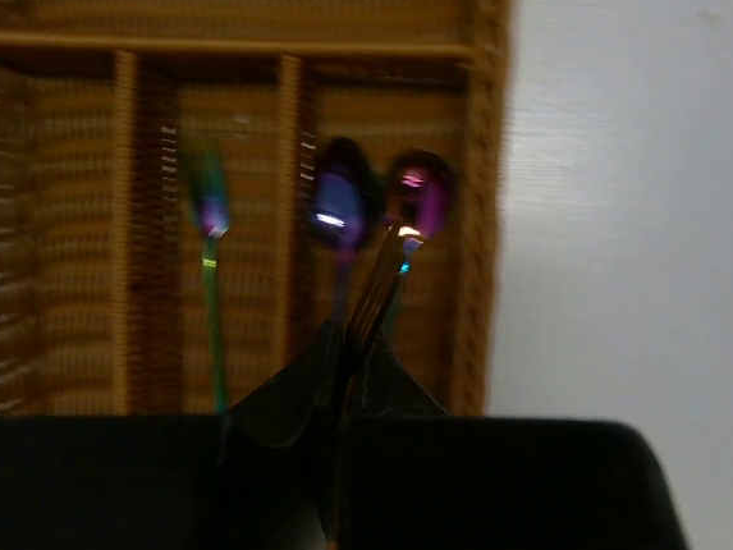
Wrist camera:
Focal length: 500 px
how far is point (169, 31) from point (77, 411) in real life 24.7 cm
Compute the depth of point (209, 72) in camera coordinates. 27.9 cm
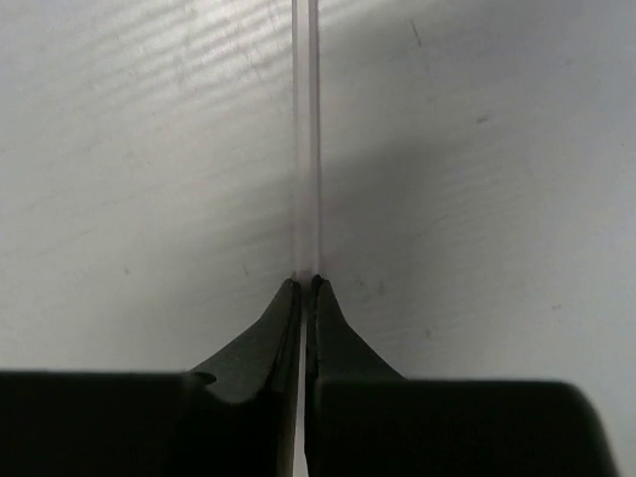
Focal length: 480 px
how far is point (534, 319) from point (35, 135) in real life 15.6 cm
Compute the depth of point (178, 326) in camera coordinates. 15.5 cm
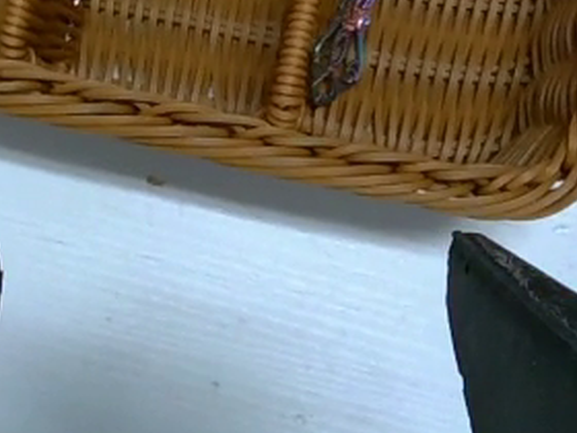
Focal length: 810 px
how far is point (221, 415) from point (48, 330) in real life 7.2 cm
Compute the depth of point (221, 415) in camera coordinates. 30.9 cm
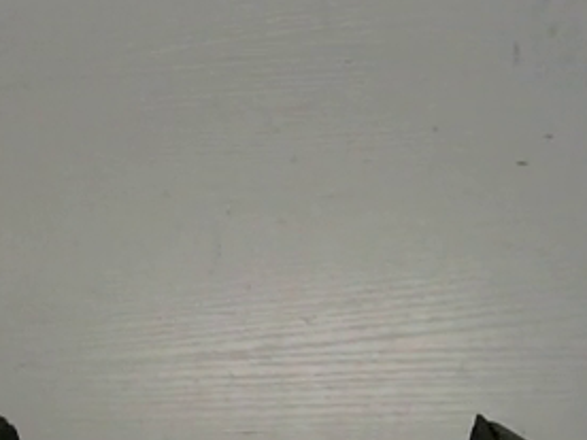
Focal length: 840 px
how far is point (532, 30) from point (101, 66) in real life 25.8 cm
Compute the depth of point (309, 168) in camera coordinates. 48.5 cm
